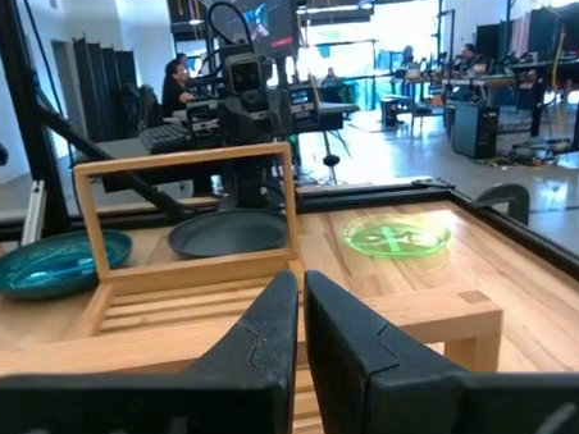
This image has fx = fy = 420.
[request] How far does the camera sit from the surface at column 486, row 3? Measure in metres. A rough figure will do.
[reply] 4.66 metres.
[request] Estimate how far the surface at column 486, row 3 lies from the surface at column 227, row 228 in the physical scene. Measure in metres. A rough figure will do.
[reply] 5.15 metres.
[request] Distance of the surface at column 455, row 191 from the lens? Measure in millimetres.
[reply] 785 millimetres.
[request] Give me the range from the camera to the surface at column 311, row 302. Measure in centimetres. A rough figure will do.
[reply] 9 centimetres.
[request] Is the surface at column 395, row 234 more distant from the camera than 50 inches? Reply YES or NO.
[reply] NO.
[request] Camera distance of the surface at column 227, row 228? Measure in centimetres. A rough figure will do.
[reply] 68 centimetres.
